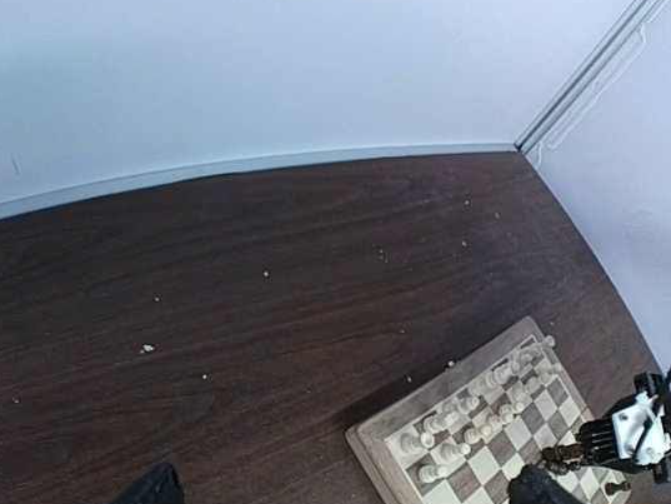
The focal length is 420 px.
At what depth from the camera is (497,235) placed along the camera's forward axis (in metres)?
0.59

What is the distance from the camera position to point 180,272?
383mm

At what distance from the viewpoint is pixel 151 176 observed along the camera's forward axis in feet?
1.41

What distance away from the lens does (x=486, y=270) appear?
540 mm

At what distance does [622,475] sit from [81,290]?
654mm

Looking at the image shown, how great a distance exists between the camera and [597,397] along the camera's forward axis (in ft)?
1.61

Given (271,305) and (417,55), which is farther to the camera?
(417,55)

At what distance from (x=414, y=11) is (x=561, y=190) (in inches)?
21.75

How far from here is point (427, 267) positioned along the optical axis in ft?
1.65

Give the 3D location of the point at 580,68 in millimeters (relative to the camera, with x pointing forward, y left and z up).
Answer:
(666, -467, 360)

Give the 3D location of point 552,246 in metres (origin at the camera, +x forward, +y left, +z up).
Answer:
(0.642, -0.363, 0.012)

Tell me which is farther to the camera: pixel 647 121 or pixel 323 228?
pixel 647 121

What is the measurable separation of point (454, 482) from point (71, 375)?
0.35m

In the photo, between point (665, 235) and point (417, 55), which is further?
point (665, 235)

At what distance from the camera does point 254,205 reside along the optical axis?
460 millimetres

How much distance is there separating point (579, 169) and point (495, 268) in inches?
15.33

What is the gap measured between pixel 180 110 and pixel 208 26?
98 millimetres

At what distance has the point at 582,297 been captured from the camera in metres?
0.60

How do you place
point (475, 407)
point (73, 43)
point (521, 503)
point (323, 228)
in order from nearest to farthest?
point (521, 503) < point (73, 43) < point (475, 407) < point (323, 228)

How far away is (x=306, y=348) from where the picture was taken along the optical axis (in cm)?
38.7

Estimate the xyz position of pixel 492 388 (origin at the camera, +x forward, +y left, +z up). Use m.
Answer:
(0.405, -0.165, -0.142)

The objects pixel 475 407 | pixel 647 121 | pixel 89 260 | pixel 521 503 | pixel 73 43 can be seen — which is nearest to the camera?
pixel 521 503

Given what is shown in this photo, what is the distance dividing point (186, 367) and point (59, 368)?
0.11 metres
